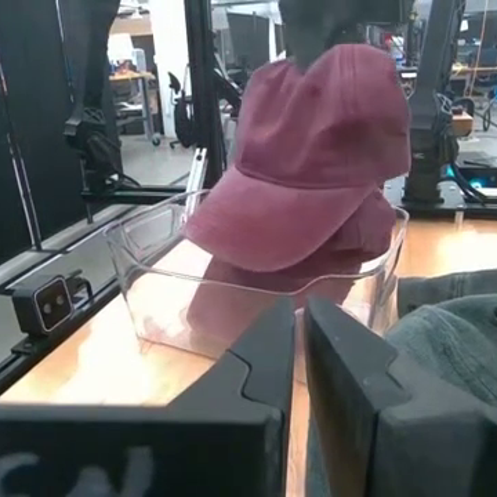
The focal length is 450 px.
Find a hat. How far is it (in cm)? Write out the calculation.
Pixel: (325, 116)
Edge pixels: (263, 271), (364, 45)
Size in pixels = √((364 - 263)² + (271 - 45)²) = 248 px
Physical size ≈ 18.6 cm
Distance from the camera = focal length × physical size / size in pixels = 450 × 18.6 / 248 = 33.8 cm
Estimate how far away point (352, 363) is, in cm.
7.0
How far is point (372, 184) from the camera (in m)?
0.347
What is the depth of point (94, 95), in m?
0.807
